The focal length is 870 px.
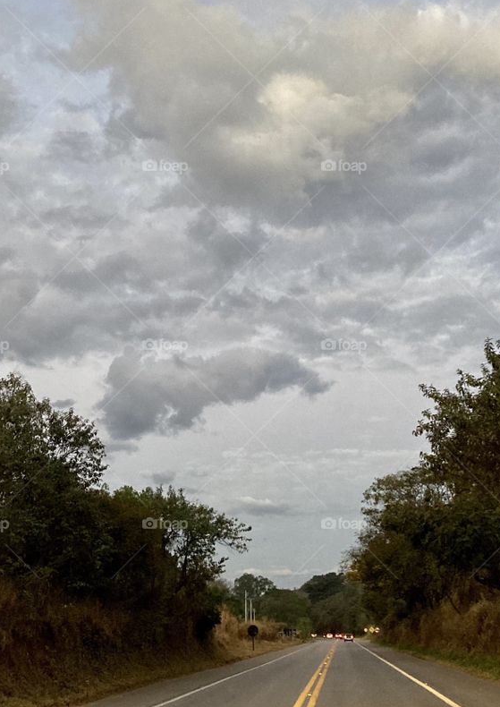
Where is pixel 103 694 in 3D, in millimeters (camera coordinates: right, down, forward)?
(-3844, 8975, 24042)

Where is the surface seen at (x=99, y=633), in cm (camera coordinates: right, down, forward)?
(-483, 903, 2935)

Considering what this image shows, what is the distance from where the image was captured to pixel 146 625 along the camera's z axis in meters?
35.9

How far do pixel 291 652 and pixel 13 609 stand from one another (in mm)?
45475

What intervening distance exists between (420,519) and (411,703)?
60.7ft

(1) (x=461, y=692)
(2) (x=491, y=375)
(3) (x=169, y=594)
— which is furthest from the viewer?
(3) (x=169, y=594)

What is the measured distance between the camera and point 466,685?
23.8m

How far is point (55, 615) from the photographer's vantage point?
25354 mm

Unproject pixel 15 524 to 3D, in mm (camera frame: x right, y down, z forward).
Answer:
(-5953, 4346, 23030)

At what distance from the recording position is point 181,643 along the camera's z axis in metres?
42.3

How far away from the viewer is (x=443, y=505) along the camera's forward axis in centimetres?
3614

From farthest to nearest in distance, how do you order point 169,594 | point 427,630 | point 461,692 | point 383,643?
1. point 383,643
2. point 427,630
3. point 169,594
4. point 461,692

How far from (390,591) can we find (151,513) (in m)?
28.3

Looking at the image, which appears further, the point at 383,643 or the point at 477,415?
the point at 383,643

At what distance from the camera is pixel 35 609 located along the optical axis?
2417cm

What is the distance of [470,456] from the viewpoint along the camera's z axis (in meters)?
28.5

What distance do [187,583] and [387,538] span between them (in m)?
19.5

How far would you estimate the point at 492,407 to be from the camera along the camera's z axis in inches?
994

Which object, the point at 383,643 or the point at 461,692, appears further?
the point at 383,643

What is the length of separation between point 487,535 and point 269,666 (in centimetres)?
1310

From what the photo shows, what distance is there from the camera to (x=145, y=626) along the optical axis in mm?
35813

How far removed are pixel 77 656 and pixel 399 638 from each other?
146 feet

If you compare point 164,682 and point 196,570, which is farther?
point 196,570
